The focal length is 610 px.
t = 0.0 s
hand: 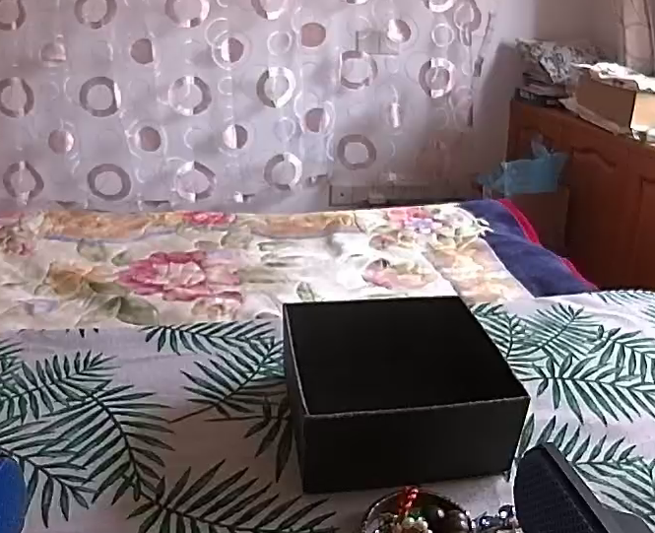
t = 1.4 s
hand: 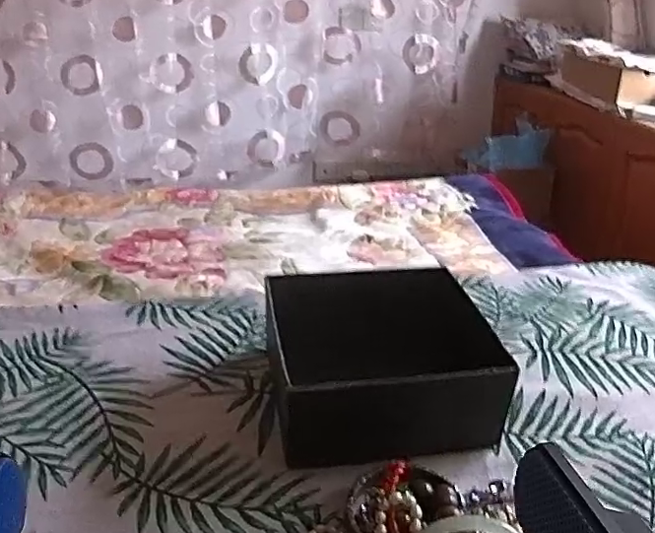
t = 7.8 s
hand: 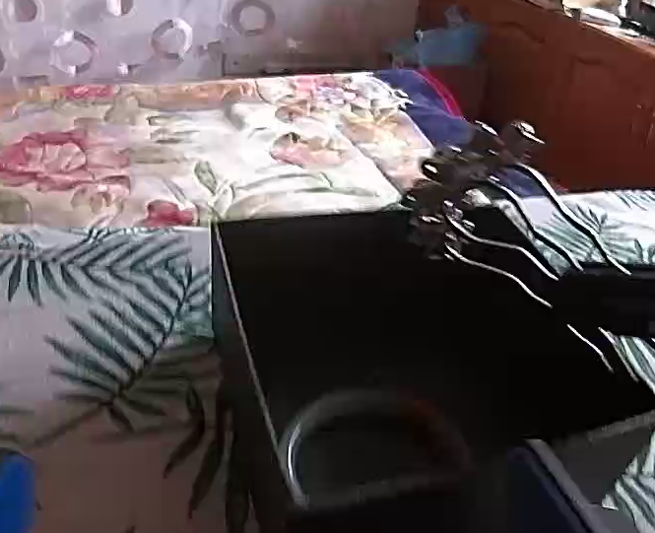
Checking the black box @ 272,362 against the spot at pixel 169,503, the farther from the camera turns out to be the black box @ 272,362.
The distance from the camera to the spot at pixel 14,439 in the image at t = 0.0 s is 0.34 m.
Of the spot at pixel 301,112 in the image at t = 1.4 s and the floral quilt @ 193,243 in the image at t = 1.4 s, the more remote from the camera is the spot at pixel 301,112 in the image at t = 1.4 s.
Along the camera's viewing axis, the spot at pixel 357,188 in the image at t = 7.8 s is 0.99 m out.
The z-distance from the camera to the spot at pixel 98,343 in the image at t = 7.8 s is 0.24 m.
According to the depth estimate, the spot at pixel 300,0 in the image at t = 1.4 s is 2.03 m from the camera.
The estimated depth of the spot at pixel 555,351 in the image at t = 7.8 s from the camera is 0.22 m.
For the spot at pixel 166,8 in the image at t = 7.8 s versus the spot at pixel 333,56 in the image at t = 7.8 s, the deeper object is the spot at pixel 333,56 in the image at t = 7.8 s.
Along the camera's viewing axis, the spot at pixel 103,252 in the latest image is 0.30 m out.
